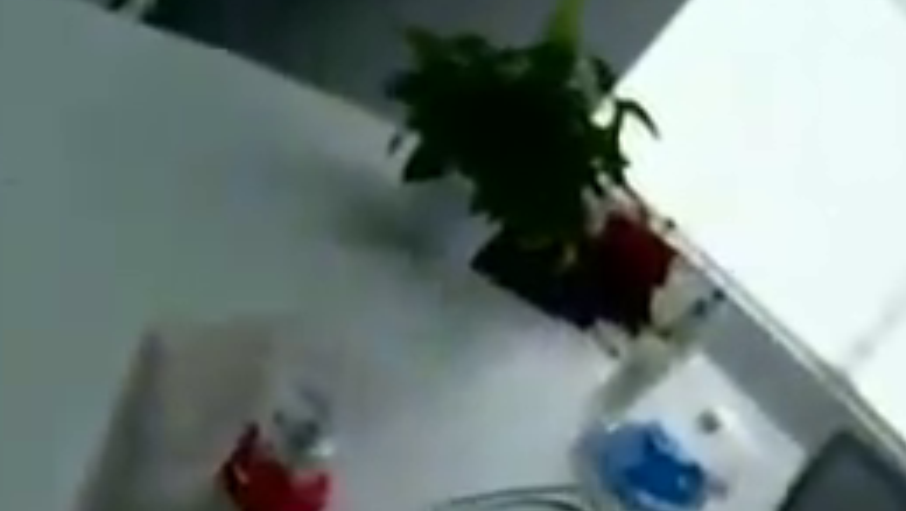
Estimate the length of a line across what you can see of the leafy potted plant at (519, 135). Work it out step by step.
Real size ~ 33.4 cm
Edge pixels: (466, 33), (582, 253)
Size in the image = sqrt((582 - 466)**2 + (253 - 33)**2) = 249 px
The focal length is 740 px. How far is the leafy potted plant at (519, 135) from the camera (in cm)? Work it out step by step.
Distance = focal length * real size / size in the image = 740 * 33.4 / 249 = 99.3 cm
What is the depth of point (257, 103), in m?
1.034
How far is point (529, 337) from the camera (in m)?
0.999
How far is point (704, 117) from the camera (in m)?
2.167
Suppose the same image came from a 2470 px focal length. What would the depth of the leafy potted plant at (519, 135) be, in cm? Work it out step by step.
Distance = focal length * real size / size in the image = 2470 * 33.4 / 249 = 331.3 cm
